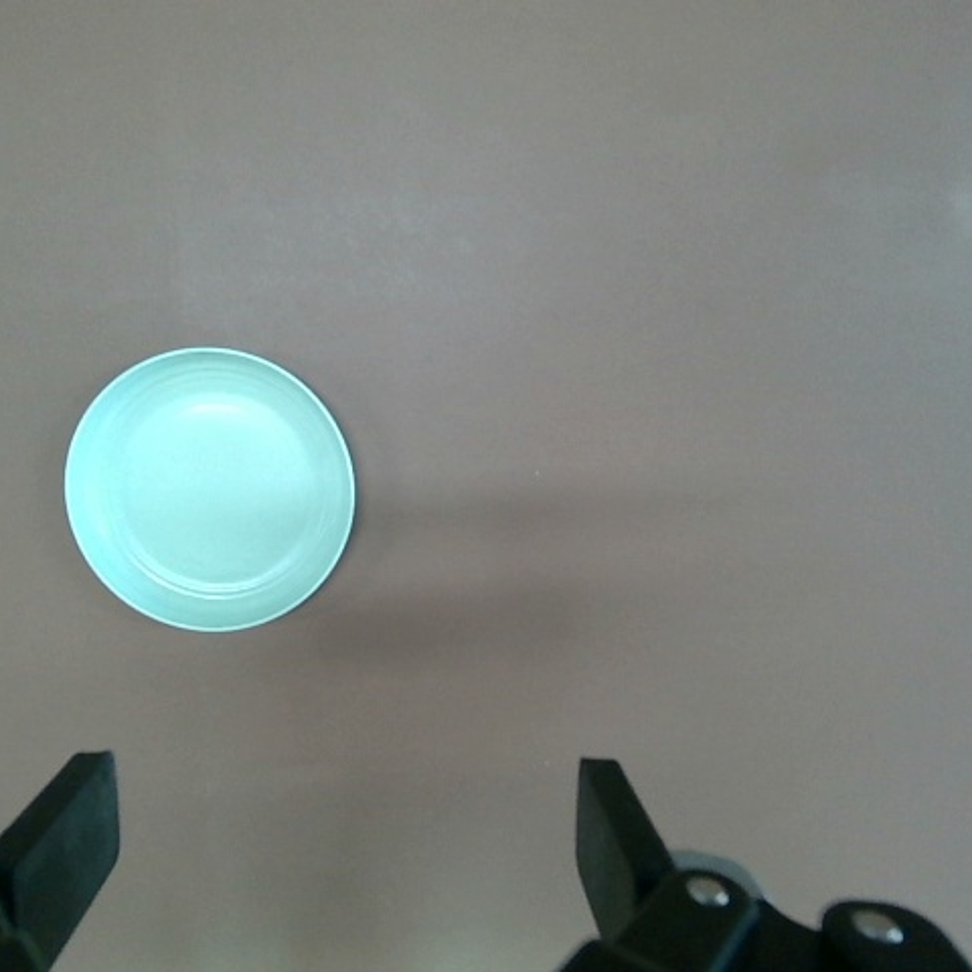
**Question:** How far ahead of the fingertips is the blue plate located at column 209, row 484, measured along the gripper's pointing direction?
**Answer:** 0.400 meters along the approach axis.

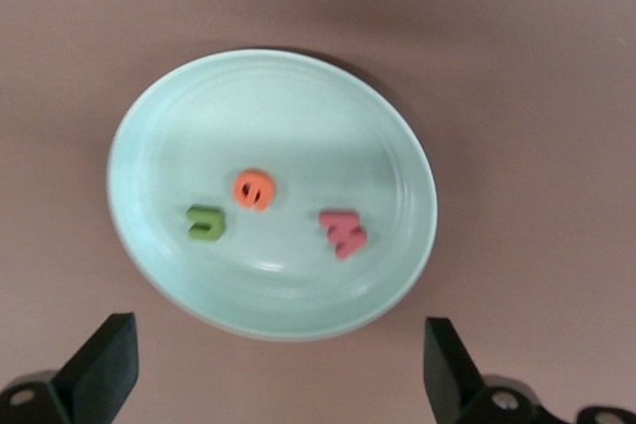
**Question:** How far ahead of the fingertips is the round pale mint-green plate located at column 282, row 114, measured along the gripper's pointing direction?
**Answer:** 0.131 meters along the approach axis.

